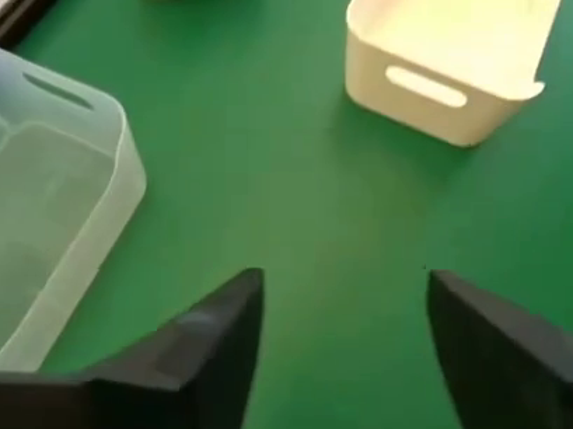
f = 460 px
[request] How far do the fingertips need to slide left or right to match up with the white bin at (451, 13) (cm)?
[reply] right by 12.6 centimeters
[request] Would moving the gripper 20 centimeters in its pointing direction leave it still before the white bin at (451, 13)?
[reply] yes
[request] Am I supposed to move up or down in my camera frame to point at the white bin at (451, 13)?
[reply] up
